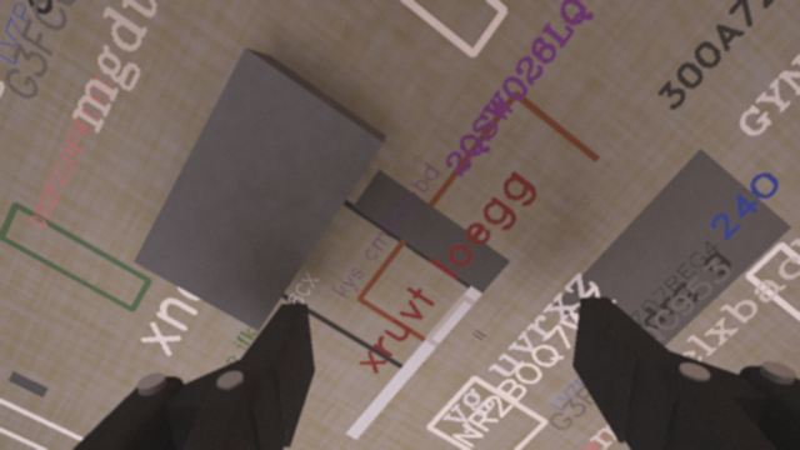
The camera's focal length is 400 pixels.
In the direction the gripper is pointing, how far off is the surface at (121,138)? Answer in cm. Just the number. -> 3.1
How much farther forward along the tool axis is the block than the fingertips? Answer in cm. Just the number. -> 1.1
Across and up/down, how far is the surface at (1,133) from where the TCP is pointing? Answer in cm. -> 13.8 to the left, then 5.2 up
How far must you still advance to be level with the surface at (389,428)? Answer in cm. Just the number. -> 3.3
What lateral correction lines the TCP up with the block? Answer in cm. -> 5.1 to the left
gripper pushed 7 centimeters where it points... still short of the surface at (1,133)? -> Nope.
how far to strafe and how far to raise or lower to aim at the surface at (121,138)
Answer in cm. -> 10.1 to the left, then 5.1 up
